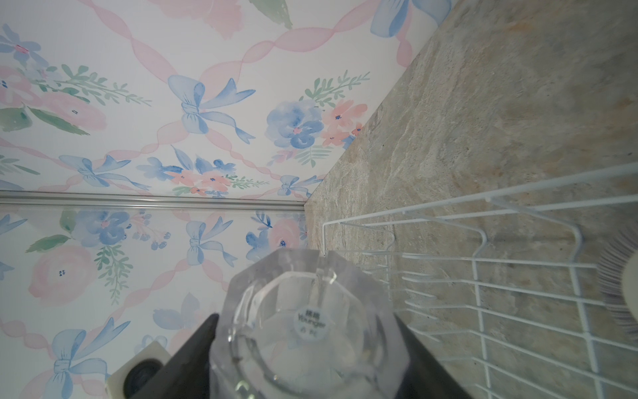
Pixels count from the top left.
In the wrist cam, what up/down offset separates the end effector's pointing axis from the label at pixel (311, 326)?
Up 0.020 m
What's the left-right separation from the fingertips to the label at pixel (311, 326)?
Right 0.004 m
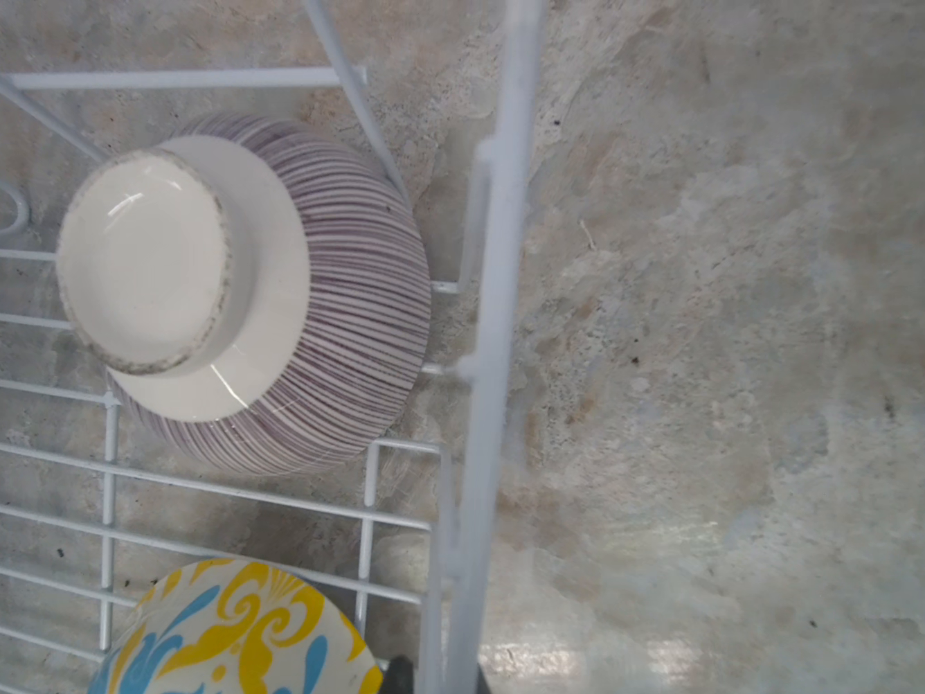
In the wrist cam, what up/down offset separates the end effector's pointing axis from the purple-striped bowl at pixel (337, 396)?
Up 0.032 m
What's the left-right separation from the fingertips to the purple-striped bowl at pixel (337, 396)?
Left 0.026 m
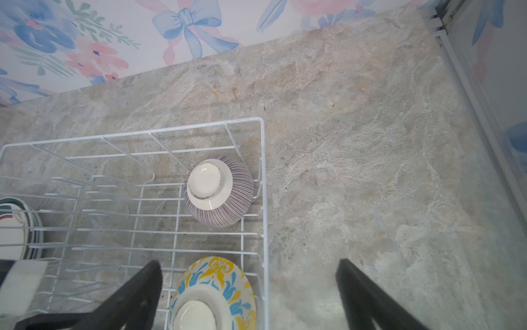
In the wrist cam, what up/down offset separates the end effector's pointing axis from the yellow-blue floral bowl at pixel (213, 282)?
Down 0.129 m
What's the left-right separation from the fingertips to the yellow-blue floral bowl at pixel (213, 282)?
Left 0.041 m
